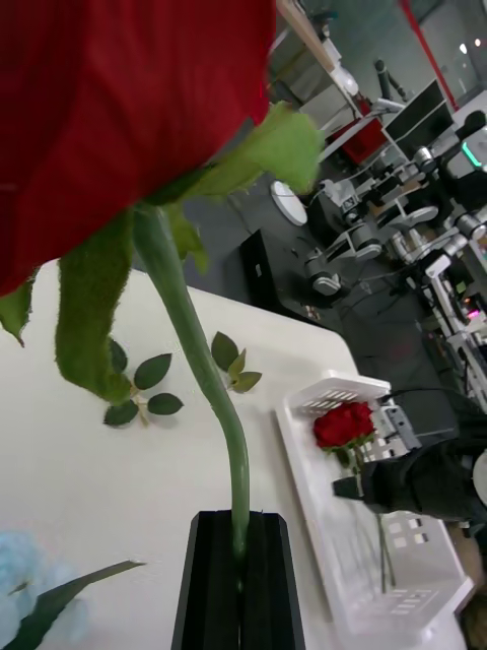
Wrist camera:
- quick q: point 312,99 farther from cam than the white slotted plastic tray at pixel 345,548?
- yep
- Please tell me the depth of point 89,635 as seen from the camera. Tell me briefly.
- The camera's distance to point 89,635 comes out to 337 mm.
- Point 312,99 is how far from the white slotted plastic tray at pixel 345,548? Use a full sentence.
- The 3D distance between the white slotted plastic tray at pixel 345,548 and point 312,99 comes to 6064 mm.
- Please tell me whether point 258,260 or point 267,428 is farther from the camera. Use a full sentence.
- Between point 258,260 and point 267,428, the more distant from the lens is point 258,260.
- How far into the scene is point 222,324, counting from the camera? Tell me briefly.
- From the lens, point 222,324 is about 699 mm away.
- Range to point 425,47? Use a full sentence.
- The estimated depth of point 425,47 from the camera is 5143 mm.
- Please report the distance between the lens and point 167,512. Tell me briefly.
- The distance between the lens and point 167,512 is 447 mm.
- Compute the norm of the vector from point 267,428 to point 258,260. Use a full sentence.
- The segment joining point 267,428 and point 258,260 has a length of 1862 mm.
